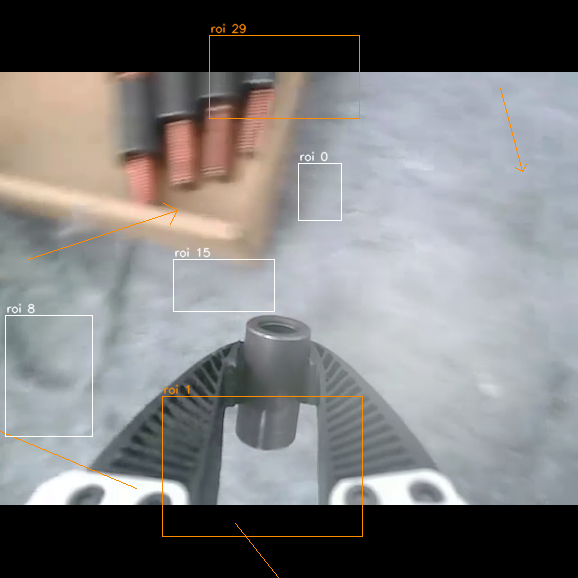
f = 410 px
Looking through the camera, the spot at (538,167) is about 166 millimeters away.
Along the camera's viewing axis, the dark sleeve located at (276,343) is 114 millimeters out.
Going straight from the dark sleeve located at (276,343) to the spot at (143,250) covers 93 millimeters.
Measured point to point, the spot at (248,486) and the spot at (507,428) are 96 millimeters apart.
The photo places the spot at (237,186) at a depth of 178 millimeters.
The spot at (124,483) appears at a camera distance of 73 millimeters.
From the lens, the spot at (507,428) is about 146 millimeters away.
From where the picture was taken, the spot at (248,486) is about 151 millimeters away.
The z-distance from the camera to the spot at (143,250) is 178 millimeters.
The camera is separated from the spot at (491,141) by 171 millimeters.
